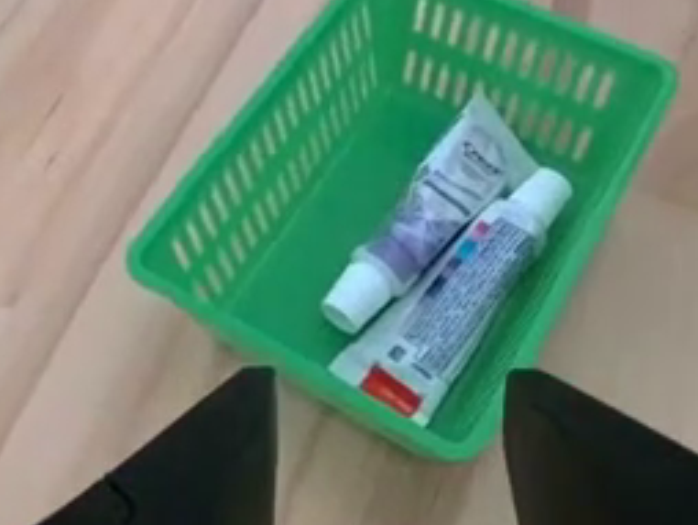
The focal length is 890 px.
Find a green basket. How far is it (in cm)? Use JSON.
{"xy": [421, 37], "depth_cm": 31.7}
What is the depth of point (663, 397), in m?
0.29
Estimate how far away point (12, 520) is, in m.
0.27
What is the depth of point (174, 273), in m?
0.27
